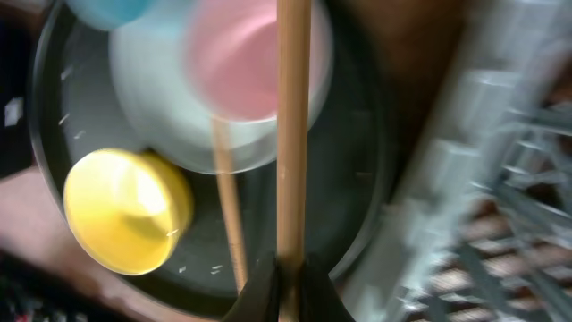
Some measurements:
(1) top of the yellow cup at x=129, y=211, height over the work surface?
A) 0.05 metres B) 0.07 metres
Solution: A)
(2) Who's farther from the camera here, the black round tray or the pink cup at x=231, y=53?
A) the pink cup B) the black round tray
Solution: B)
